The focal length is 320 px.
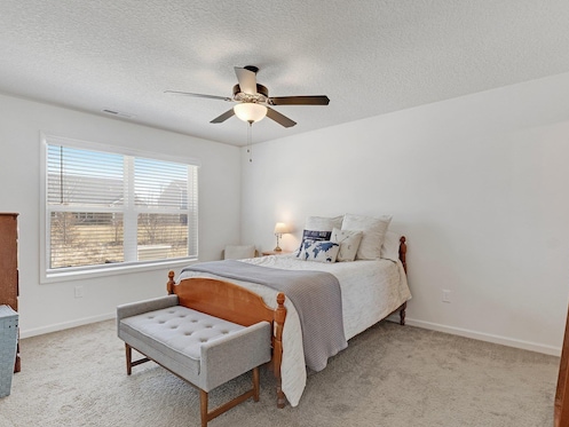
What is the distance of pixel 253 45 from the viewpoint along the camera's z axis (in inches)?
93.2

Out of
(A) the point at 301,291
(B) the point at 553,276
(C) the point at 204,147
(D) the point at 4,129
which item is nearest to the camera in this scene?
(A) the point at 301,291

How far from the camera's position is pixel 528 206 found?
114 inches

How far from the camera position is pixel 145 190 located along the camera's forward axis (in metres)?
4.52

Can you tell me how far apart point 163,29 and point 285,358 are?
91.5 inches

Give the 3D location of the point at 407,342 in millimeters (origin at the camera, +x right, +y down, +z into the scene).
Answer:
(1225, 1288, 3117)

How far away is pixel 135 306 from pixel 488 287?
3.26 meters

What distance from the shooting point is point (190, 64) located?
268cm

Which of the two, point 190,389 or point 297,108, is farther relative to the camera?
point 297,108

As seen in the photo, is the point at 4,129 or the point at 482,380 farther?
the point at 4,129

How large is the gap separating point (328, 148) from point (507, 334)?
2.97m

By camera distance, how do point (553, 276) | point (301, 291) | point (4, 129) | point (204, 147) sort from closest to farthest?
point (301, 291)
point (553, 276)
point (4, 129)
point (204, 147)

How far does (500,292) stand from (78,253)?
465 centimetres

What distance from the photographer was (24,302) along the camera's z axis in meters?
3.46

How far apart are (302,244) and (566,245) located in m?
2.48

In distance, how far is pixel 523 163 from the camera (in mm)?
2913

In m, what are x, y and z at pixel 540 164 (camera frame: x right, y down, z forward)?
(2.36, -0.45, 2.82)

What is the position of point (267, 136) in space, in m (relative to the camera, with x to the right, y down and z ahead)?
(-0.25, -1.17, 4.95)

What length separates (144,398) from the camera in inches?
88.6

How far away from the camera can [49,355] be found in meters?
2.99

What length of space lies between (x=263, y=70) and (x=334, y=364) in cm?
257

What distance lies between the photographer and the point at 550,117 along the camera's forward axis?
110 inches

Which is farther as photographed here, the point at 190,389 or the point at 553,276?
the point at 553,276
